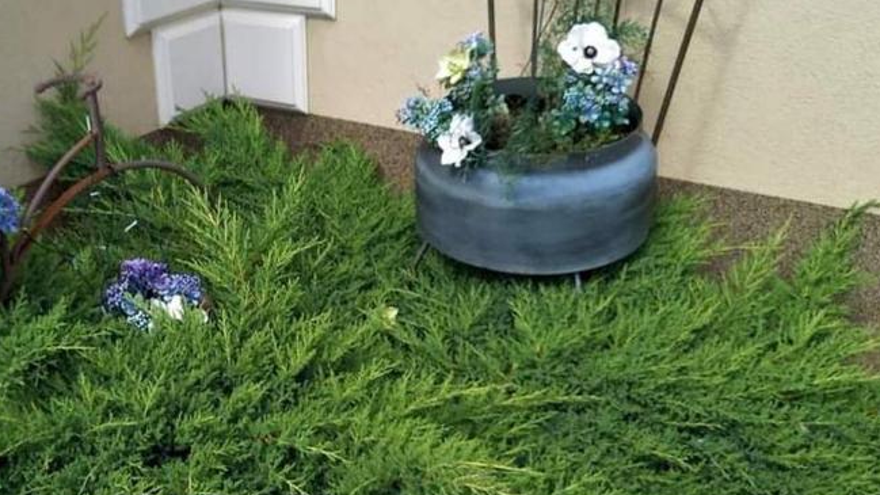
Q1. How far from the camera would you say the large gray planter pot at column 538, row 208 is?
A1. 2.59 meters

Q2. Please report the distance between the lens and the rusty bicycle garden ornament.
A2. 2.52 meters

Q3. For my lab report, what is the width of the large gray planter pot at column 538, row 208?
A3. 0.43 meters

